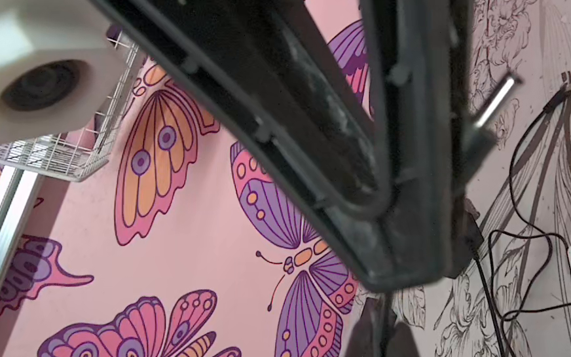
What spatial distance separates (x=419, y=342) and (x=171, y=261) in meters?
0.293

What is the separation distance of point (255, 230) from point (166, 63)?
518 millimetres

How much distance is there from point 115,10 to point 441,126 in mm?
52

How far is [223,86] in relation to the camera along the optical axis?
0.247ft

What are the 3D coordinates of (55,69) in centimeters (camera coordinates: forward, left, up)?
(12.6, 5.7, 2.7)

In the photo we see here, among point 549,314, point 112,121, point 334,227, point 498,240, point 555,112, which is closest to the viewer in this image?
point 334,227

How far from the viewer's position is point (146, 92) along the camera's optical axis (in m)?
0.547

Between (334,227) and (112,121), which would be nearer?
(334,227)

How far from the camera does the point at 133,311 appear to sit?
572mm

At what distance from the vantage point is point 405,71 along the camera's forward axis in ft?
0.189

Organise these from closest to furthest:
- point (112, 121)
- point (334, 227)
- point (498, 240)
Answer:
point (334, 227)
point (498, 240)
point (112, 121)

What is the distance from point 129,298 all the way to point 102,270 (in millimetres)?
41

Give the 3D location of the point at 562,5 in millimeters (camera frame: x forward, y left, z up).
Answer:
(341, -247, 144)

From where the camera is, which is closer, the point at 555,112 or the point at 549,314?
the point at 549,314

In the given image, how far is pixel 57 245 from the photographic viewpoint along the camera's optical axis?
21.64 inches

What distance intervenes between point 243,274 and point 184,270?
0.219 ft

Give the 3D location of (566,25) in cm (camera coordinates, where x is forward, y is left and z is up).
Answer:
(33.3, -24.4, 12.3)

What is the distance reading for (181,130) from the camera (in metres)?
0.559

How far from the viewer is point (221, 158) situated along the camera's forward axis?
22.44 inches

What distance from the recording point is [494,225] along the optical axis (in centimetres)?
37.4

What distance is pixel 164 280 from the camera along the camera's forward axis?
574 millimetres

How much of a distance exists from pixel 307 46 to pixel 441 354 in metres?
0.387

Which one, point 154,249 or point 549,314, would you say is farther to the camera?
point 154,249
